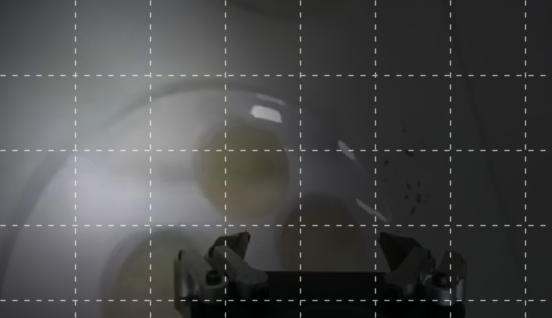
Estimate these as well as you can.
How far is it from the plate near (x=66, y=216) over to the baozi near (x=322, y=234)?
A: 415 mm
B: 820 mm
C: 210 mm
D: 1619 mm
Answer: C
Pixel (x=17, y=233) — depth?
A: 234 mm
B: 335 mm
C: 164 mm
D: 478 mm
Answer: A
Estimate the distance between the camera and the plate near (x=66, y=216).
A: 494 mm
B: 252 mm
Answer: B
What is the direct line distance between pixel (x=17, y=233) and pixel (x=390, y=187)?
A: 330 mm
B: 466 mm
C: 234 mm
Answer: A
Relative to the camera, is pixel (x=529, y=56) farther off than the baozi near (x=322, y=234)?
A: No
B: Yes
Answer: B
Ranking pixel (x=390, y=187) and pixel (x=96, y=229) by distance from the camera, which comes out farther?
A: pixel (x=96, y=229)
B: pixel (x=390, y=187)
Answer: B
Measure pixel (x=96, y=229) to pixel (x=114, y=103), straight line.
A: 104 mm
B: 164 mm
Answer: A
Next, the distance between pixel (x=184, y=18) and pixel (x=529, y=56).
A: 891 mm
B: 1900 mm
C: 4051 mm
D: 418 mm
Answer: D
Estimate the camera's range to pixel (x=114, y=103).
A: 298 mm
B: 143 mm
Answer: A
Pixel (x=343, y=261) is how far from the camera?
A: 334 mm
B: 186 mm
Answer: A
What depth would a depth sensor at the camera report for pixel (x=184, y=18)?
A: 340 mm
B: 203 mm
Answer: A
